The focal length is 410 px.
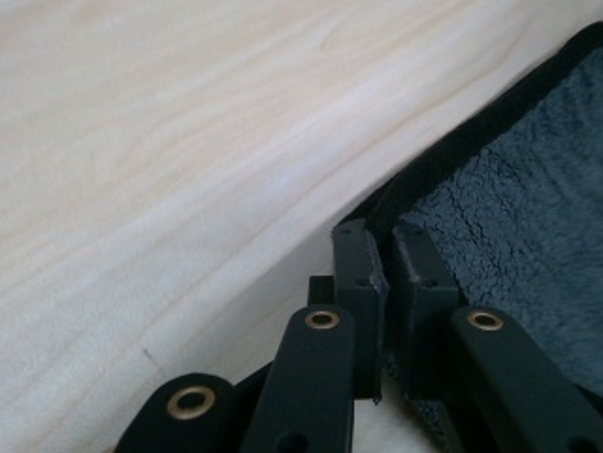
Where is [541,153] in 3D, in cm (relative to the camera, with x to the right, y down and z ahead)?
(9.6, -2.9, 15.4)

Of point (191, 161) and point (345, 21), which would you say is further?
point (345, 21)

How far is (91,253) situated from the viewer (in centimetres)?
12.8

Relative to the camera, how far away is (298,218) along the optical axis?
139mm

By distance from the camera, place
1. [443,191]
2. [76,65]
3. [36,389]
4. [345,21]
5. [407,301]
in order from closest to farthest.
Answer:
[407,301]
[36,389]
[443,191]
[76,65]
[345,21]

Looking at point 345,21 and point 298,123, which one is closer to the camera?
point 298,123

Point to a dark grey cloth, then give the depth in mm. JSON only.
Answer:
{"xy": [602, 246], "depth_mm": 136}

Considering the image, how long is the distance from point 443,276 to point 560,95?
14.0 centimetres

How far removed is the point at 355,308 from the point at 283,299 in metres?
0.05

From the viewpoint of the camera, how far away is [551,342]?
0.379ft

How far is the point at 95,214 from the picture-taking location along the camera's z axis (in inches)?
5.27

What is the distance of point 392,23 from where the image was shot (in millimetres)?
190

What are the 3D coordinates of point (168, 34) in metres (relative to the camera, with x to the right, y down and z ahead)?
(-0.054, -0.079, 0.173)

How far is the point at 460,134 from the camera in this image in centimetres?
15.3

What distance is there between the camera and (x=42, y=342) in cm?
11.6

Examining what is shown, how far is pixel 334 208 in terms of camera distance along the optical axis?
141 millimetres

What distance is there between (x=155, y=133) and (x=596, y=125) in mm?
176

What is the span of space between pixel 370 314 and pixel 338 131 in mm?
95
